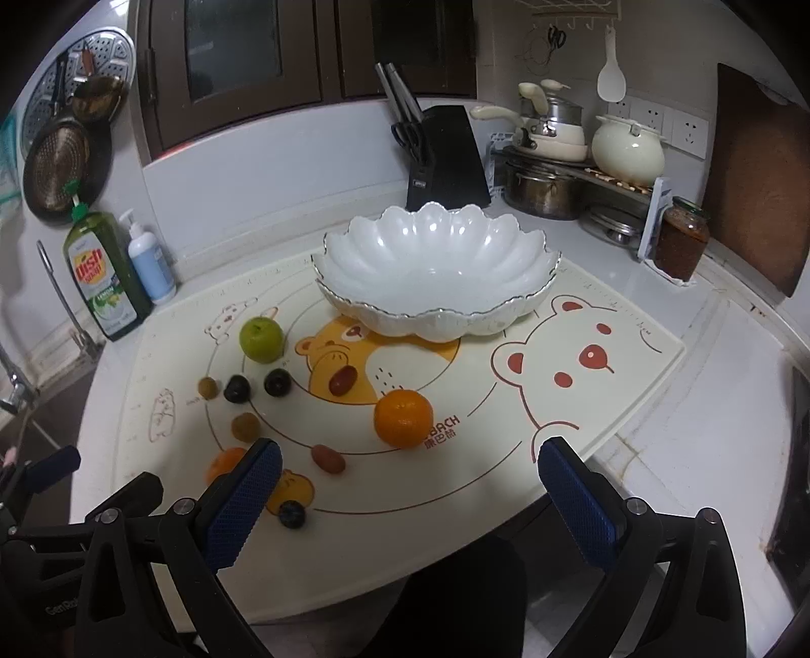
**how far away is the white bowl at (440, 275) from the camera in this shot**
413 mm

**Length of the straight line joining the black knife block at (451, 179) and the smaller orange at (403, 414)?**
499 mm

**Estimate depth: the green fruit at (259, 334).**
289 mm

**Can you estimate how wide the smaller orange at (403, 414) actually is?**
45 mm

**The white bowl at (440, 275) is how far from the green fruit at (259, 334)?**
244 mm

